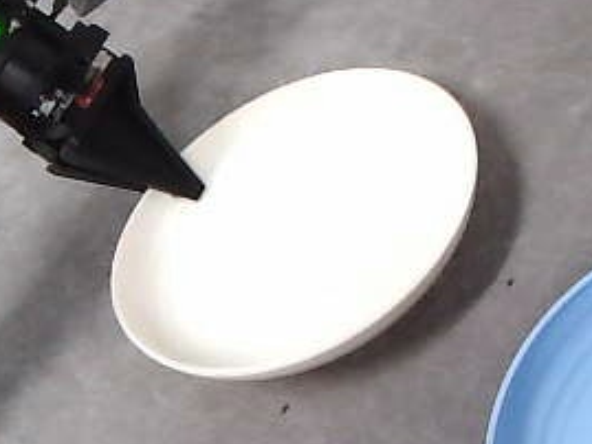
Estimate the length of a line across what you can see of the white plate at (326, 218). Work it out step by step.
Physical size ≈ 18.8 cm
Opposite edges: (163, 362), (440, 85)
Apparent size = √((440 - 163)² + (362 - 85)²) = 392 px
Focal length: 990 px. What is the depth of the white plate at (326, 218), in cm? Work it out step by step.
Depth = focal length × physical size / apparent size = 990 × 18.8 / 392 = 47.5 cm
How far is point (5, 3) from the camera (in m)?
0.463
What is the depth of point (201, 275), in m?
0.527
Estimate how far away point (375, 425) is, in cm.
44.4
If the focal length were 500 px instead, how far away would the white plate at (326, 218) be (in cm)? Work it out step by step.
Depth = focal length × physical size / apparent size = 500 × 18.8 / 392 = 24.0 cm
